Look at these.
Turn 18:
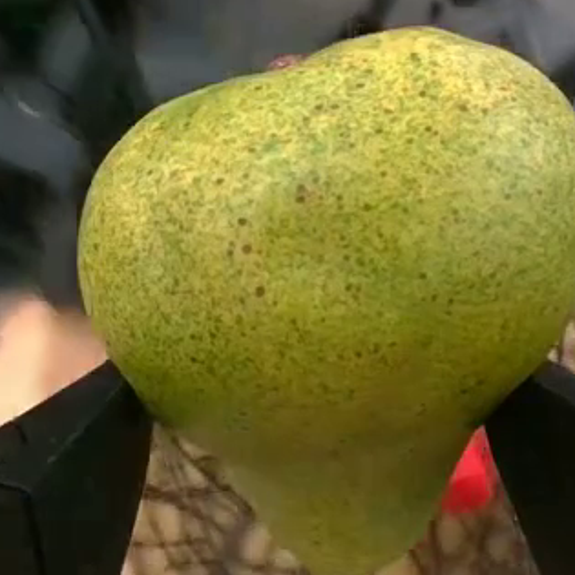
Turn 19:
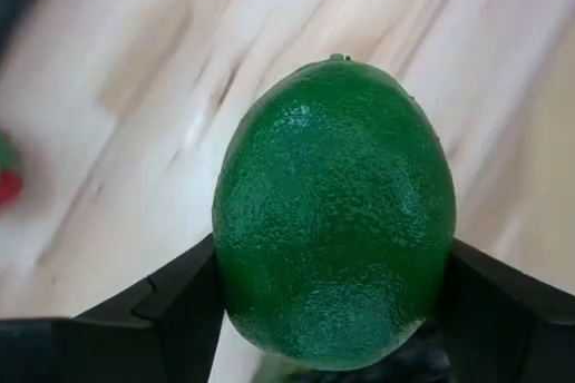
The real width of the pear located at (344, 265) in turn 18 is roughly 7.2 centimetres.
